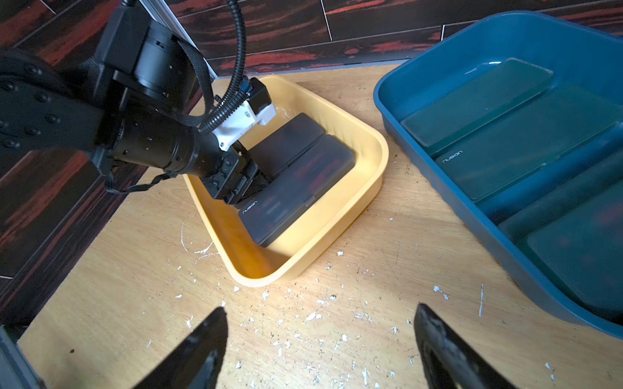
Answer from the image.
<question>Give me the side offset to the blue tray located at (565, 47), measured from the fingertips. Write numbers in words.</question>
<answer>Right: twelve inches</answer>
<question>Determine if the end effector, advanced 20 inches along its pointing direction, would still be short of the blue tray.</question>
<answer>No</answer>
